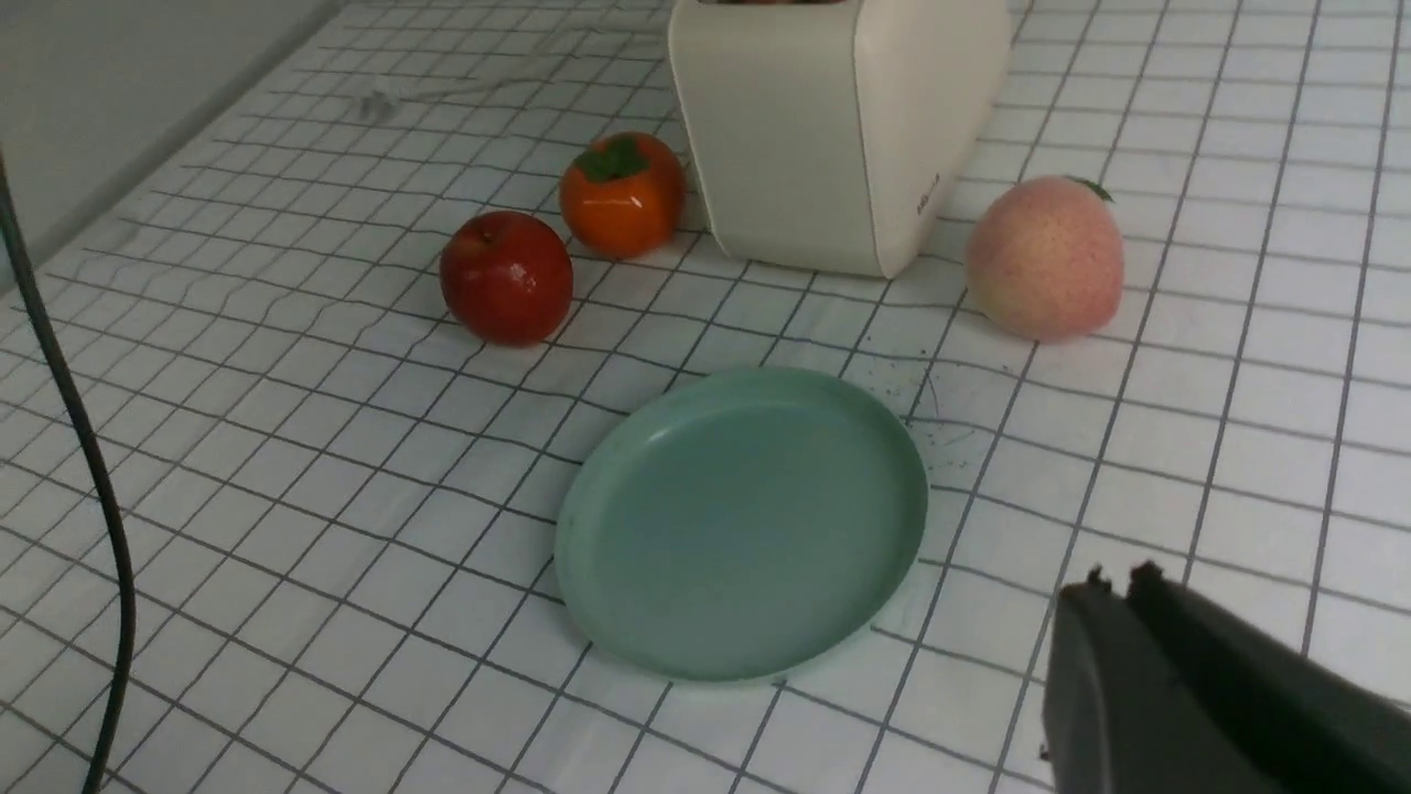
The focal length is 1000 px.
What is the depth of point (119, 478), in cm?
65.3
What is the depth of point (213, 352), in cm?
73.0
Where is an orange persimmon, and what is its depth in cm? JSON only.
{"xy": [624, 180], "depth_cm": 64.2}
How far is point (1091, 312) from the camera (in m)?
0.499
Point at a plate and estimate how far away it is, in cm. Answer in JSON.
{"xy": [742, 519], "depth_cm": 50.2}
